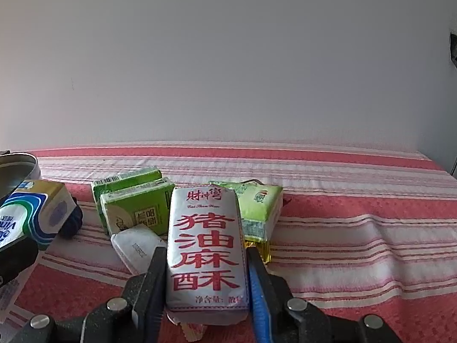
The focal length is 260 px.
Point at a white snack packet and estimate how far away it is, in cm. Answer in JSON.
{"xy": [207, 284], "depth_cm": 10.3}
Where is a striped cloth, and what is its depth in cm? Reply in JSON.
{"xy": [379, 232], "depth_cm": 22.7}
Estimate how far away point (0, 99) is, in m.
0.555
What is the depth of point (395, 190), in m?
0.302
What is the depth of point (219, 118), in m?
0.498
